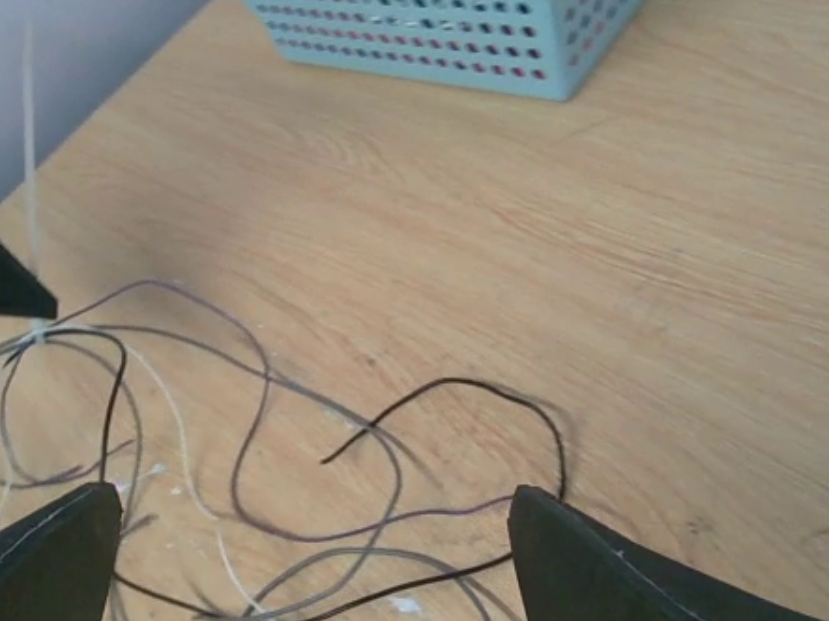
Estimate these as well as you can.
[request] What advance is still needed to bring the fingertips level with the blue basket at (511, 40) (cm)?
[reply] 37.0 cm
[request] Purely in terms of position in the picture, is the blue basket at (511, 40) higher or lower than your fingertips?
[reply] higher
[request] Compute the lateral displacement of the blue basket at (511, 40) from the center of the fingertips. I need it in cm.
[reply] right: 11.1 cm
